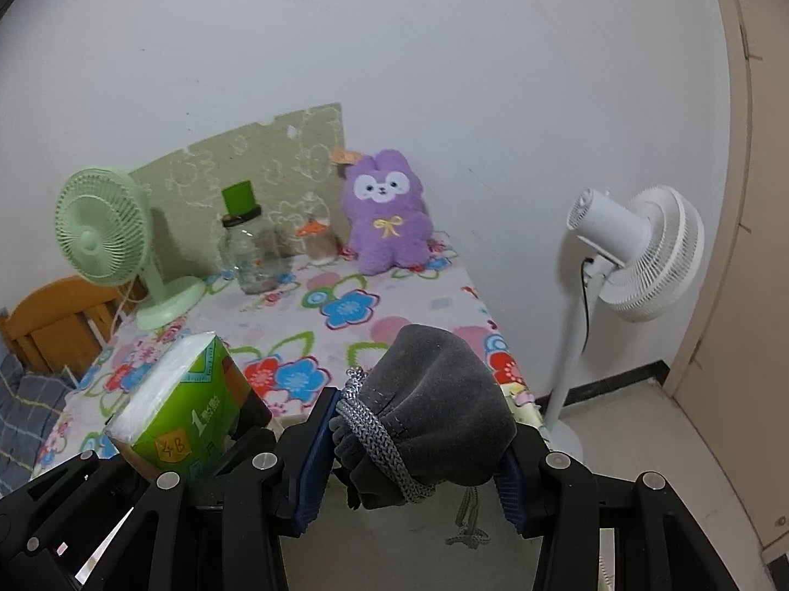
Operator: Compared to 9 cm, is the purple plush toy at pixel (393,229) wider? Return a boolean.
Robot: true
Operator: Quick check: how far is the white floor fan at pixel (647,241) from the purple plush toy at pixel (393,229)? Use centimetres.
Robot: approx. 46.2 cm
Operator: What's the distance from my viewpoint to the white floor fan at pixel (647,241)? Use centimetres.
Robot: approx. 49.5 cm
